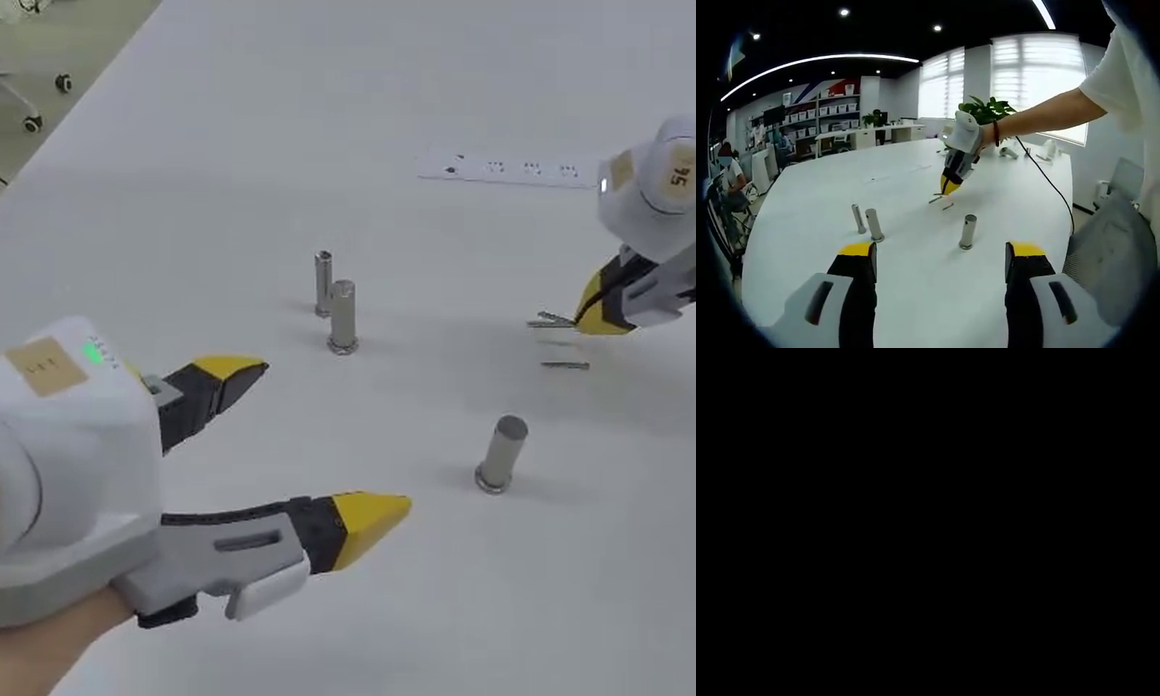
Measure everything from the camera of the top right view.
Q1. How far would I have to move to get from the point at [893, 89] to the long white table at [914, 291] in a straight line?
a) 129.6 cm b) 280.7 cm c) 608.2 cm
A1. c

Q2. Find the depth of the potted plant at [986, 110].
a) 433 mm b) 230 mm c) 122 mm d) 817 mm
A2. d

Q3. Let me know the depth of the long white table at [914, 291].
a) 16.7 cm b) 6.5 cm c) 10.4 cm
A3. a

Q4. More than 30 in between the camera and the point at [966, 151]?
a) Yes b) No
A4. b

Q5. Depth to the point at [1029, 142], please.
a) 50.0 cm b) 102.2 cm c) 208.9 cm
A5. c

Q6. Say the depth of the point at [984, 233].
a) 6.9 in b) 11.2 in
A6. b

